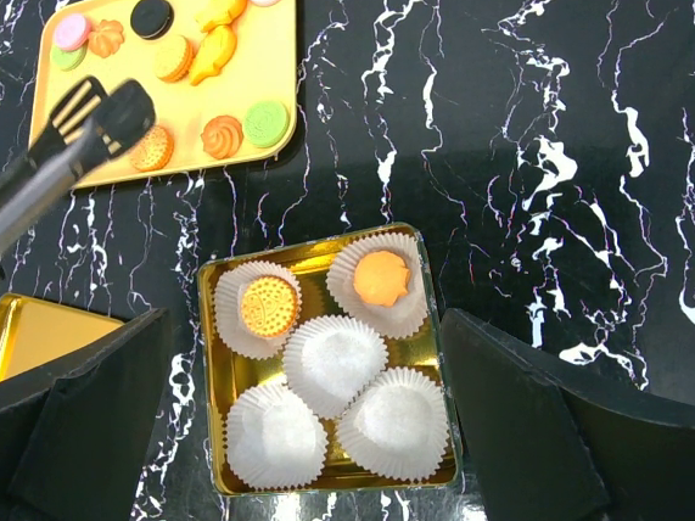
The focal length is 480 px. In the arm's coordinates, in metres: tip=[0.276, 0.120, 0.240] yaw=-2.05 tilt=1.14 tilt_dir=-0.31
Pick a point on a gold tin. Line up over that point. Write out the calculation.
Gold tin: at (33, 332)
Going straight down, the gripper lands at: (407, 352)
Error right in the image ~ -0.374 m
Error up in the image ~ 0.026 m
Image right, in the arm's axes = (cos(yaw), sin(yaw)) = (cos(-2.05), sin(-2.05)) = (-0.461, -0.887)
Image up, in the arm's axes = (-sin(yaw), cos(yaw)) = (0.887, -0.461)
Move = error right * image right + error up * image up = -0.374 * (-0.461, -0.887) + 0.026 * (0.887, -0.461) = (0.195, 0.320) m
Goal = tip + move = (0.276, 0.120) + (0.195, 0.320) = (0.471, 0.440) m
Distance to move = sqrt(0.195**2 + 0.320**2) = 0.375 m
Lined up already (within 0.02 m)? 0.375 >= 0.02, so no
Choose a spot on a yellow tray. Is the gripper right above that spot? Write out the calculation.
Yellow tray: at (261, 72)
Going straight down, the gripper lands at: (407, 352)
Error right in the image ~ -0.122 m
Error up in the image ~ 0.258 m
Image right, in the arm's axes = (cos(yaw), sin(yaw)) = (cos(-2.05), sin(-2.05)) = (-0.461, -0.887)
Image up, in the arm's axes = (-sin(yaw), cos(yaw)) = (0.887, -0.461)
Move = error right * image right + error up * image up = -0.122 * (-0.461, -0.887) + 0.258 * (0.887, -0.461) = (0.285, -0.011) m
Goal = tip + move = (0.276, 0.120) + (0.285, -0.011) = (0.561, 0.109) m
Distance to move = sqrt(0.285**2 + (-0.011)**2) = 0.285 m
Lined up (within 0.02 m)? 0.285 >= 0.02, so no
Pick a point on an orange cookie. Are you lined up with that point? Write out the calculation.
Orange cookie: at (269, 302)
Going straight down, the gripper lands at: (407, 352)
Error right in the image ~ -0.107 m
Error up in the image ~ 0.041 m
Image right, in the arm's axes = (cos(yaw), sin(yaw)) = (cos(-2.05), sin(-2.05)) = (-0.461, -0.887)
Image up, in the arm's axes = (-sin(yaw), cos(yaw)) = (0.887, -0.461)
Move = error right * image right + error up * image up = -0.107 * (-0.461, -0.887) + 0.041 * (0.887, -0.461) = (0.086, 0.076) m
Goal = tip + move = (0.276, 0.120) + (0.086, 0.076) = (0.362, 0.196) m
Distance to move = sqrt(0.086**2 + 0.076**2) = 0.115 m
Lined up (within 0.02 m)? 0.115 >= 0.02, so no
